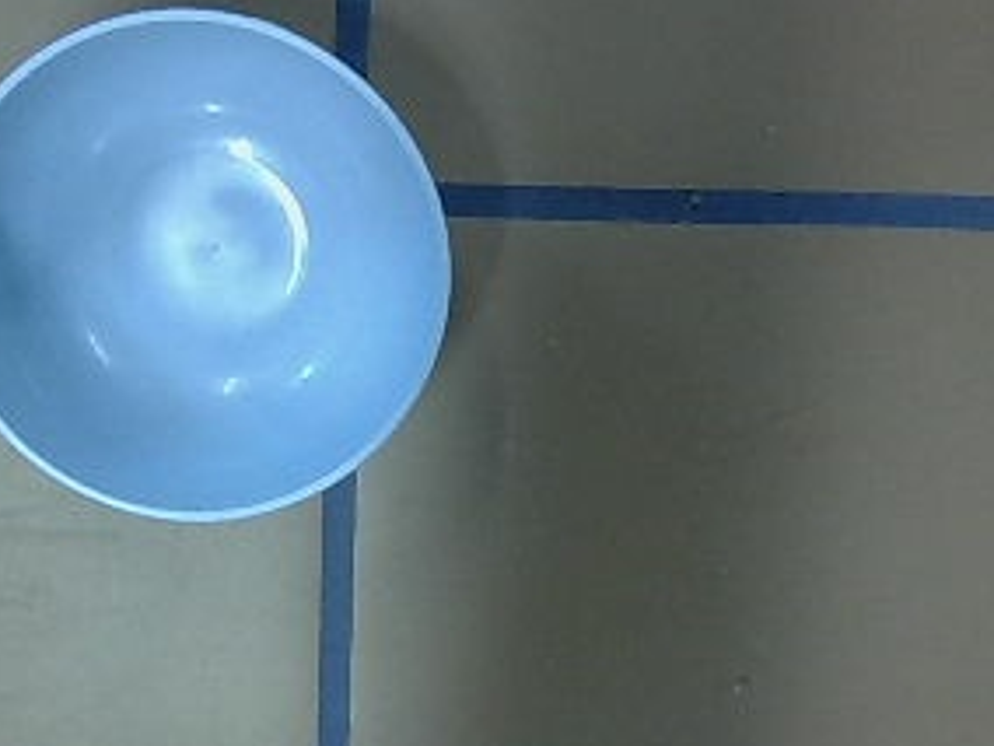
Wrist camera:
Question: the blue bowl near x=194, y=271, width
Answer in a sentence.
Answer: The span of the blue bowl near x=194, y=271 from edge to edge is 137 millimetres.

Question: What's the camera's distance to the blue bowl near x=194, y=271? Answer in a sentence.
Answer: Relative to the camera, the blue bowl near x=194, y=271 sits at a depth of 479 millimetres.

